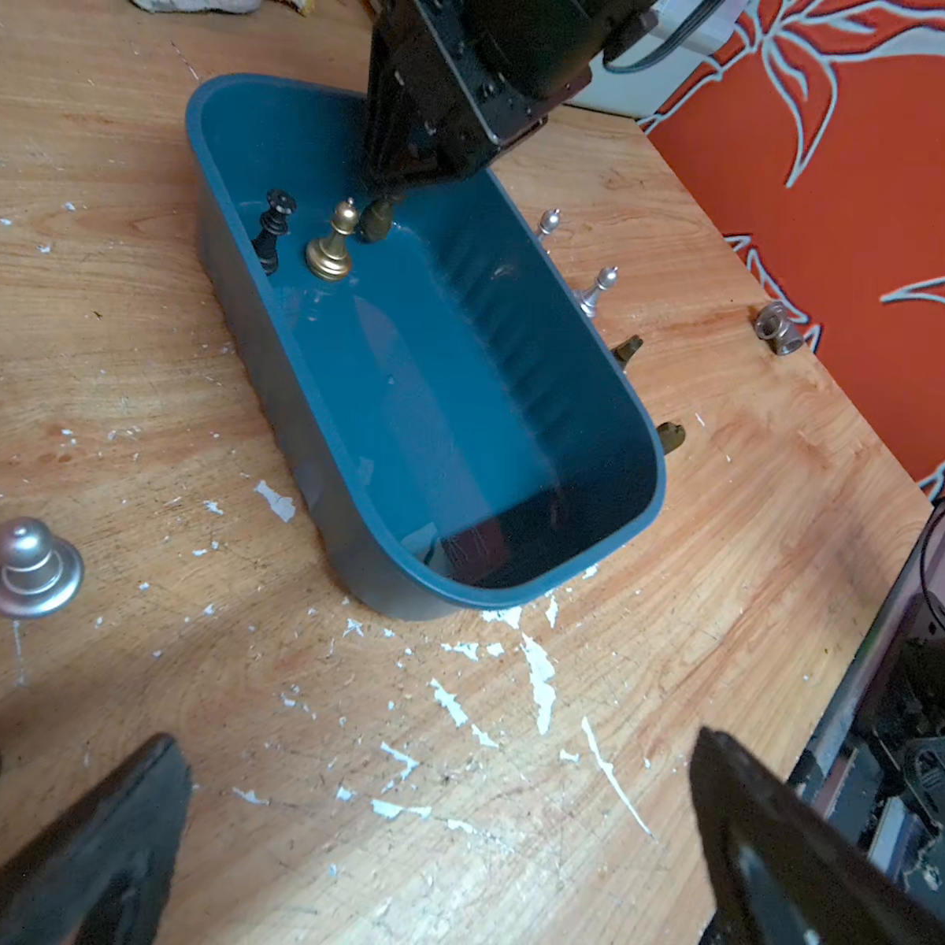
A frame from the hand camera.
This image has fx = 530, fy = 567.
**Question:** Is the gold pawn located at the right of the gripper, in this picture? Answer yes or no.
**Answer:** no

**Question:** What distance separates the gold pawn from the camera? A rough figure will do.
**Answer:** 28 cm, roughly.

